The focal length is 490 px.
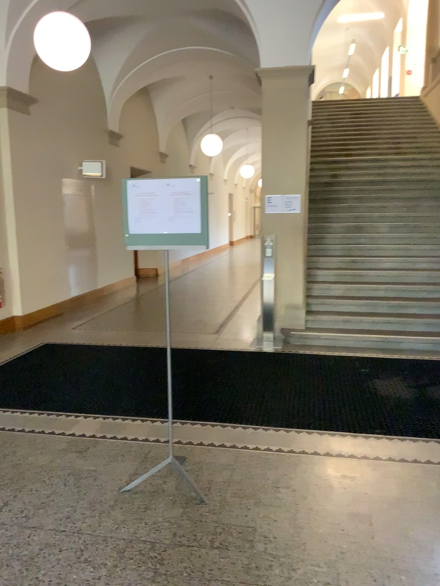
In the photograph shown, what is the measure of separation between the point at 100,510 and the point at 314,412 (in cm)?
190

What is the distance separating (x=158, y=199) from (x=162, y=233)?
0.19 meters

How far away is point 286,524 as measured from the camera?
2529 mm

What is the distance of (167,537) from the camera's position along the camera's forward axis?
95.6 inches

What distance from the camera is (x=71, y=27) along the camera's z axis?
4344 millimetres

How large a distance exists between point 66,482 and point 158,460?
22.8 inches

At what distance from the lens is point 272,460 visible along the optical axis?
10.5 feet

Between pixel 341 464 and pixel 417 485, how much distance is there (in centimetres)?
46

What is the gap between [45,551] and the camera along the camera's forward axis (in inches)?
92.3

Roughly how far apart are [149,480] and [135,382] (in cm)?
175

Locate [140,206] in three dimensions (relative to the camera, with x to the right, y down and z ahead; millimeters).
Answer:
(-445, -452, 2744)

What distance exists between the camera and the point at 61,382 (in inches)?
183

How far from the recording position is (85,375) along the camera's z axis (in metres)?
4.82

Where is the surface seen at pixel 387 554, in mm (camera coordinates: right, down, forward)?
(795, 1265, 2311)

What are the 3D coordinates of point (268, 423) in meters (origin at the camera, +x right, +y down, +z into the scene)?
(0.37, 1.05, 3.73)

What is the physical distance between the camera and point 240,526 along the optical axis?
2.51m

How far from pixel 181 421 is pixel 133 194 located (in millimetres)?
1876

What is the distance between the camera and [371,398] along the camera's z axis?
4180 millimetres
